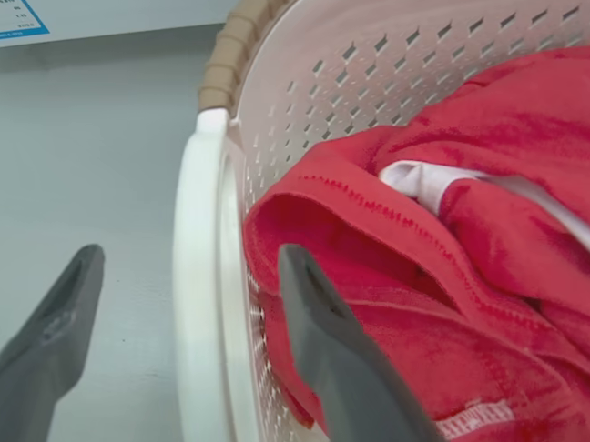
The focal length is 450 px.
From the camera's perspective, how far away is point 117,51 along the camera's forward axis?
286 millimetres

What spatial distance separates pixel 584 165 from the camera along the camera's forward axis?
0.19m

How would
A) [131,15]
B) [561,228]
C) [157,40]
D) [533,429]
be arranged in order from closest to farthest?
[533,429], [561,228], [131,15], [157,40]

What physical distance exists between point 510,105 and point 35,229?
0.835 ft

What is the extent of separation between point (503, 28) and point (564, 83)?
3.1 centimetres

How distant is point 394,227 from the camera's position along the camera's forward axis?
155 mm

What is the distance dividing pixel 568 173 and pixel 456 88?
0.176 ft

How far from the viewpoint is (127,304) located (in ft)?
0.84

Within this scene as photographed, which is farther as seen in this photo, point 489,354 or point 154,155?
point 154,155

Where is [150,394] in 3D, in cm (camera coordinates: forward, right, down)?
(24.8, -8.3, 10.3)

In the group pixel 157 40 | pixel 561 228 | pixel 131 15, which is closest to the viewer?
pixel 561 228

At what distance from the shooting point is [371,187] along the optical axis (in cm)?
15.8

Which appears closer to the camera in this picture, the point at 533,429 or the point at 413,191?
the point at 533,429

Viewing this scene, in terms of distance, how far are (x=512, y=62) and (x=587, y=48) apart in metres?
0.03

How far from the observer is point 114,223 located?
0.27 m

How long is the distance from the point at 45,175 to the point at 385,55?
21.0 centimetres

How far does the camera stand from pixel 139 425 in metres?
0.24

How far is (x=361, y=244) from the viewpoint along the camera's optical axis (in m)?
0.16

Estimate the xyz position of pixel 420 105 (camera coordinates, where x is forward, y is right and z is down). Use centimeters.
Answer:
(20.9, 5.1, -4.9)

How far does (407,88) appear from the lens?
19.9cm

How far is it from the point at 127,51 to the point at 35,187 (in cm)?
11.0

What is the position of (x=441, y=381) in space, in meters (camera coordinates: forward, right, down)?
(0.152, 0.045, 0.051)

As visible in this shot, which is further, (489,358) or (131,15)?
(131,15)
